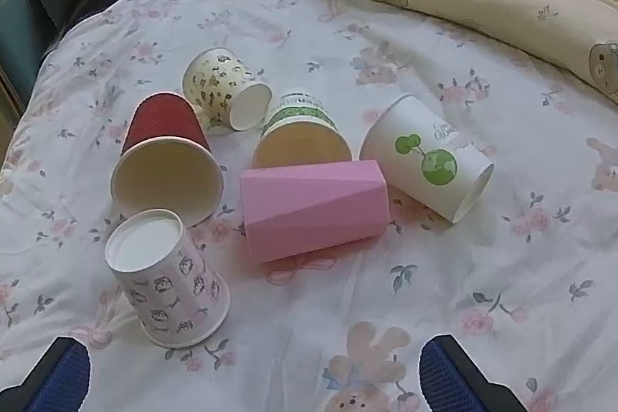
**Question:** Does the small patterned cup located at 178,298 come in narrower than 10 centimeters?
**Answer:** Yes

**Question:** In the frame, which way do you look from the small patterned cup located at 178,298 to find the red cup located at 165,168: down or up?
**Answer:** up

